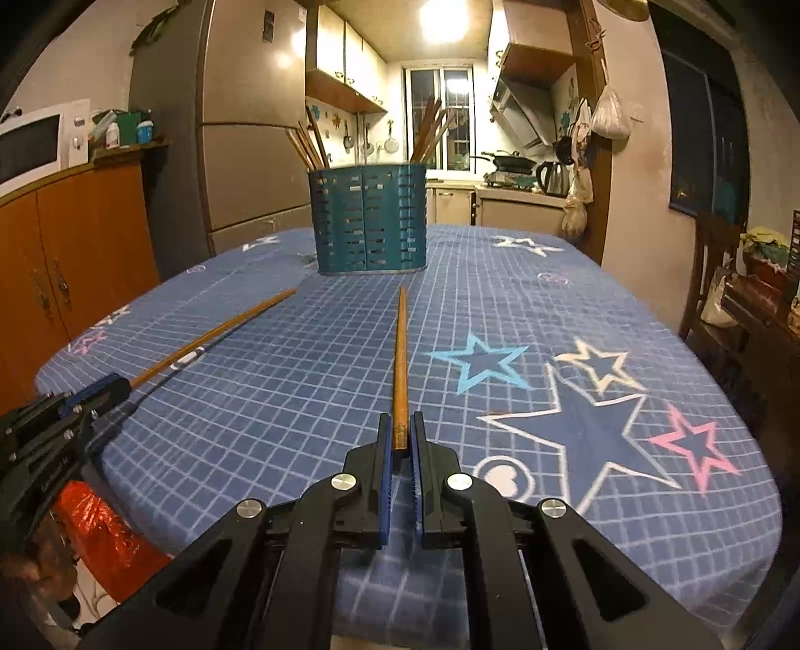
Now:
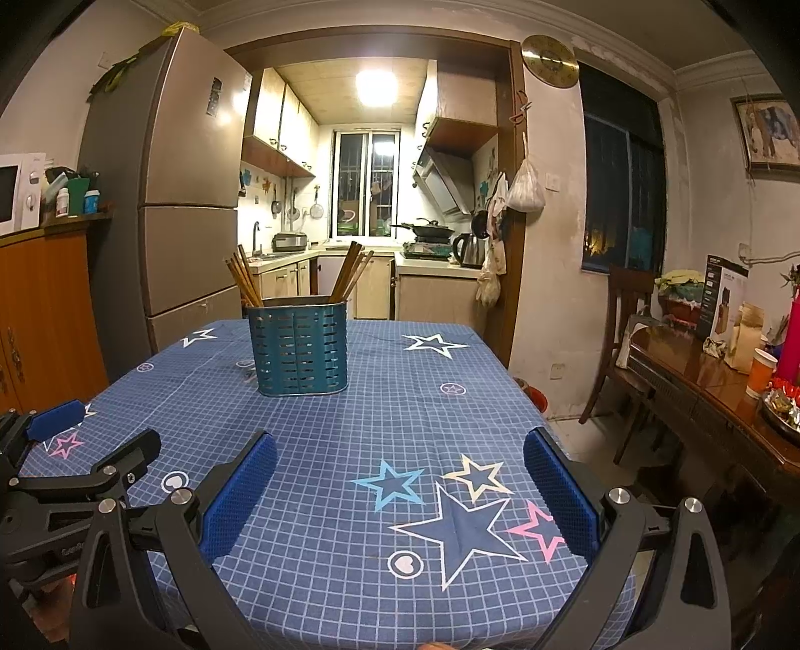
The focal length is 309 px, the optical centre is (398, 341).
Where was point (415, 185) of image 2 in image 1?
[493, 120]
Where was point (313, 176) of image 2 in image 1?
[385, 111]
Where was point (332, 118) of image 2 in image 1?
[399, 54]
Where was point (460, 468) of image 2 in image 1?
[576, 351]
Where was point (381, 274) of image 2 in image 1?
[461, 206]
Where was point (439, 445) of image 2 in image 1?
[545, 324]
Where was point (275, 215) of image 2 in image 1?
[348, 150]
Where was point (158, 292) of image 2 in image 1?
[218, 207]
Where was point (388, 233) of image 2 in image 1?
[467, 167]
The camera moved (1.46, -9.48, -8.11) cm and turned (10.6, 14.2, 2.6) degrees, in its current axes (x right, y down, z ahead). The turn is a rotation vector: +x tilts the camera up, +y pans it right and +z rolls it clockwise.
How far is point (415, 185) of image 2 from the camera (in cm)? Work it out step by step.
Match in image 1: (493, 120)
Lens distortion: too large to triangulate
Depth: about 316.9 cm
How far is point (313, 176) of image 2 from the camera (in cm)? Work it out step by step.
Match in image 1: (385, 111)
Lens distortion: too large to triangulate
Depth: about 307.5 cm
